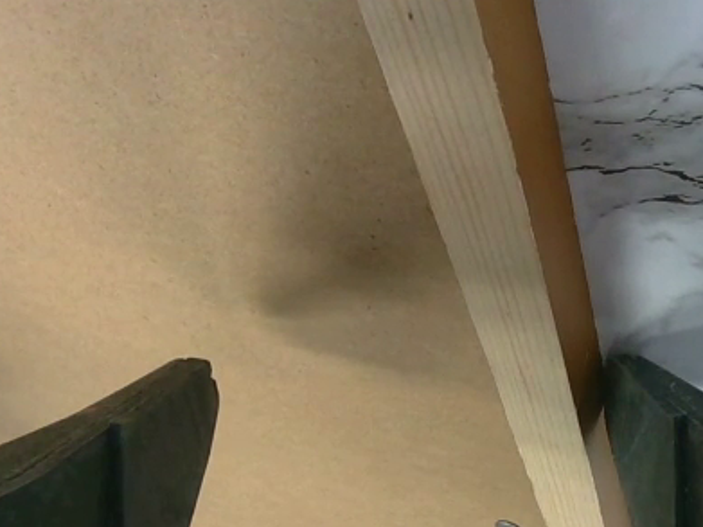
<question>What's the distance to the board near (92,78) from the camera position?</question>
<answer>Its depth is about 13.8 centimeters.</answer>
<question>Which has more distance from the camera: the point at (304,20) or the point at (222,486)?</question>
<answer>I think the point at (222,486).</answer>
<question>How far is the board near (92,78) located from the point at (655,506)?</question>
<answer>approx 12.6 centimeters</answer>
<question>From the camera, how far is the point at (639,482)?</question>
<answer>Close to 12.0 centimeters.</answer>
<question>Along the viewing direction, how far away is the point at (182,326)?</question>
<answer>The camera is 19.2 centimeters from the point at (182,326).</answer>
